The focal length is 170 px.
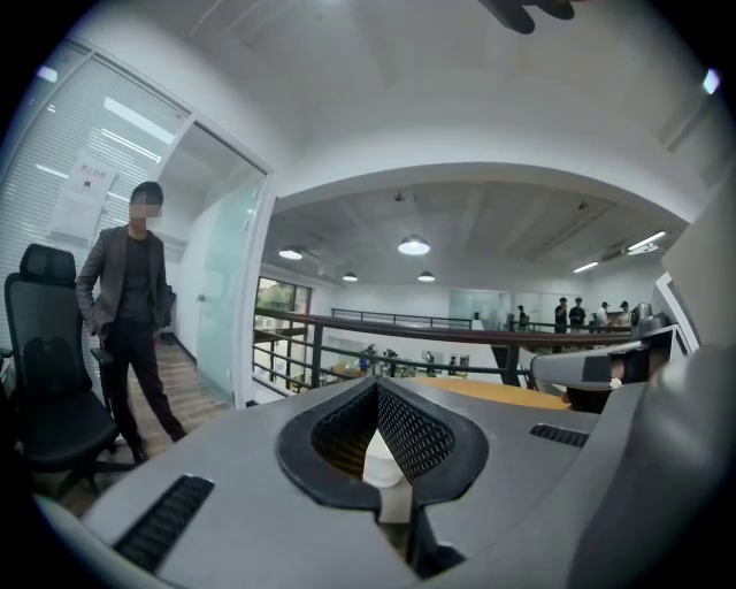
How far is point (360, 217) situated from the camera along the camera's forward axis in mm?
3953

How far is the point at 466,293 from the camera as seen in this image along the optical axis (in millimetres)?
5902

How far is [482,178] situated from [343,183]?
1115 mm

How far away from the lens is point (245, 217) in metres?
1.350

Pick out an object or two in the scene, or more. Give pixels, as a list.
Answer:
- cup (382, 460)

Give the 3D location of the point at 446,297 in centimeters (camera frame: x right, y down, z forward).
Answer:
(260.9, 12.6, 586.6)

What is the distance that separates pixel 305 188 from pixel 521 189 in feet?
11.831

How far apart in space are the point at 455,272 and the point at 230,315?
6.040m

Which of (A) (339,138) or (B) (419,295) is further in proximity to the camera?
(B) (419,295)

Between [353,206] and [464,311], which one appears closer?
[353,206]

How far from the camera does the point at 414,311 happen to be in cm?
610.4

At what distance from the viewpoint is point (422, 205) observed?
3344mm

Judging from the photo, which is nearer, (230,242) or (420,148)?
(420,148)

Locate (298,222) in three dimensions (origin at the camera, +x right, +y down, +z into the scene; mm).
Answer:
(-1953, -1876, 4189)

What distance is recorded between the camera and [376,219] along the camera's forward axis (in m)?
3.961

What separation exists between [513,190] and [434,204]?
158.6 cm

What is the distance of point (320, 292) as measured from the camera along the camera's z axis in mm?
6712

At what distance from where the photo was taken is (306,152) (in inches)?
61.44
